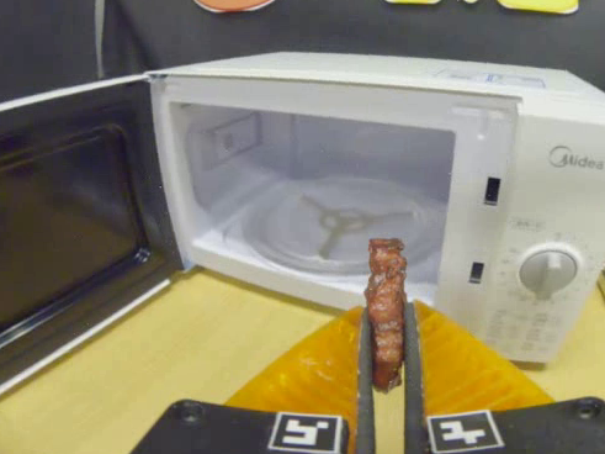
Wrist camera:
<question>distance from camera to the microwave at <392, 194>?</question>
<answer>Close to 54.7 cm.</answer>
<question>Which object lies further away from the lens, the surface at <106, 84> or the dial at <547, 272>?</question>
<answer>The surface at <106, 84> lies farther out.</answer>
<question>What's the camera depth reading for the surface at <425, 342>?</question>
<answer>I'd estimate 11.6 cm.</answer>
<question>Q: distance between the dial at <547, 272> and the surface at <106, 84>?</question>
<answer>That's roughly 39.1 cm.</answer>
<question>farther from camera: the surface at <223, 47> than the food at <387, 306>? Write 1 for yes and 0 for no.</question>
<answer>1</answer>
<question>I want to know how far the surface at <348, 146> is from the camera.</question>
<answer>Somewhere near 58.2 cm.</answer>
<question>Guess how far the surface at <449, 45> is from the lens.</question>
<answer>The depth is 56.0 cm.</answer>
